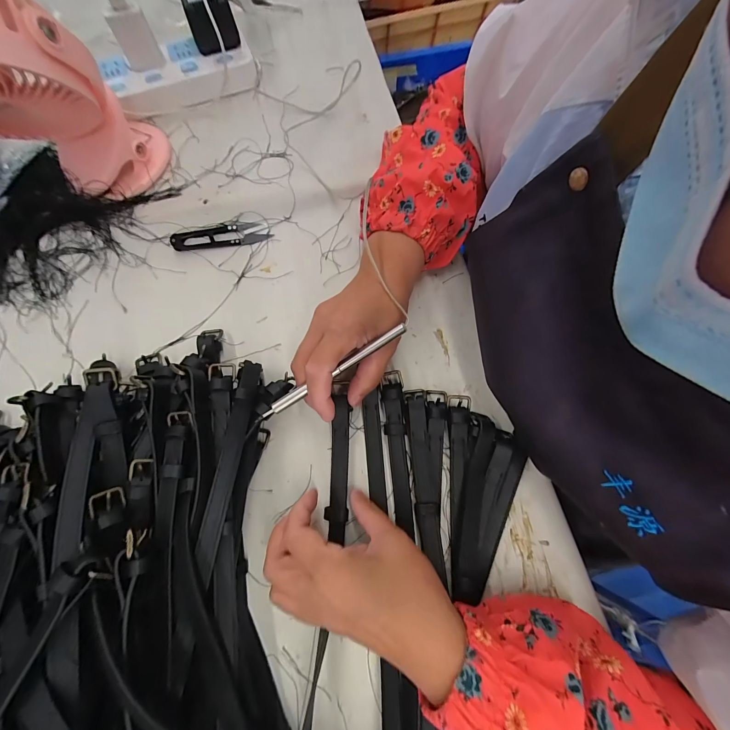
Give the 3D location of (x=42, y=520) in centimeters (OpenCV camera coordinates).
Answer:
(-21.4, 10.3, 21.3)

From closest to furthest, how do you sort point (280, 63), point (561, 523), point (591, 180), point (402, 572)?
point (591, 180), point (402, 572), point (561, 523), point (280, 63)

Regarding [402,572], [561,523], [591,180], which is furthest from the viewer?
[561,523]

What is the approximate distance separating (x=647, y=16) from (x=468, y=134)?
15.8 cm

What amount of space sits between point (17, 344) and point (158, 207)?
0.622 ft

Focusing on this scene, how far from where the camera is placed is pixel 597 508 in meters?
0.210

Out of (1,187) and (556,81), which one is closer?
(556,81)

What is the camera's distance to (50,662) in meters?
0.195

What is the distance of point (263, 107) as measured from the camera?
15.07 inches

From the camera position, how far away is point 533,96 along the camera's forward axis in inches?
8.21

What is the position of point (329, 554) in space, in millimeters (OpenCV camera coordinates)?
(-23, 122, 208)

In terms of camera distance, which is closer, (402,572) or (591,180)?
(591,180)

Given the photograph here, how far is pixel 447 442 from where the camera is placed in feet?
0.968

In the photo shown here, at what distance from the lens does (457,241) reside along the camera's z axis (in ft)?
1.032

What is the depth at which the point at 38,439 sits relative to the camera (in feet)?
0.811

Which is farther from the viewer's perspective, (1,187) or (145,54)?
(145,54)

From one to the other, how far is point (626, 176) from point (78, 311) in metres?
0.451

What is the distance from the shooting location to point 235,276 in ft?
1.102

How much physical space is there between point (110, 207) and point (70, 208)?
0.039 m

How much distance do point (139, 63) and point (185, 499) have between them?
45.7cm

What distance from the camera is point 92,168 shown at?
0.318 meters

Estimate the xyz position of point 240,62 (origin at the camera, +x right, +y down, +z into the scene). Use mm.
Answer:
(-141, -342, 363)

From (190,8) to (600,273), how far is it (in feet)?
1.516
